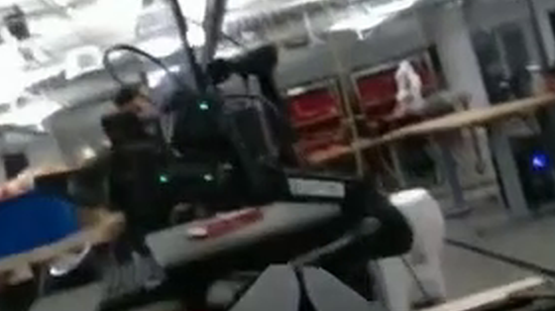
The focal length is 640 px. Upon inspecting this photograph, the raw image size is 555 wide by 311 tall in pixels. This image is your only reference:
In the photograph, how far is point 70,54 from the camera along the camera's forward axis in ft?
15.00

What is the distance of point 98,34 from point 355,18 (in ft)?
6.20

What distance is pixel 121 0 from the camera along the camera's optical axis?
4611 millimetres

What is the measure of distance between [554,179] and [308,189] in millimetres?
4402

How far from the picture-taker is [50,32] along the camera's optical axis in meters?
4.53

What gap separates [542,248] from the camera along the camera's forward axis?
146.88 inches

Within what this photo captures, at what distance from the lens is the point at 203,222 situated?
2.506ft

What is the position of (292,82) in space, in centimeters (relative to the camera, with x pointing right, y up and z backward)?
(9.9, 53.7, -484.7)

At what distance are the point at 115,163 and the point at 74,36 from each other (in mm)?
4212

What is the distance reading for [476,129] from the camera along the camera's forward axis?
4.90 meters

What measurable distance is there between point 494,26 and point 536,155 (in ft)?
3.33

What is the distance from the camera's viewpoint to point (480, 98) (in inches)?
196.59

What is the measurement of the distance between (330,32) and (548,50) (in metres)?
1.64

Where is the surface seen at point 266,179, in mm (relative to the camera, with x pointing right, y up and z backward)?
(-15, -30, -796)

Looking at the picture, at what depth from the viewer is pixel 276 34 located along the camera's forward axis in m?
4.82

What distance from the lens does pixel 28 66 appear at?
14.772 feet

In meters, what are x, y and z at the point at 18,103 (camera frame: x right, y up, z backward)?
(-1.851, 0.368, -4.506)

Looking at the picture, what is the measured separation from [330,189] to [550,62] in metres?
4.67
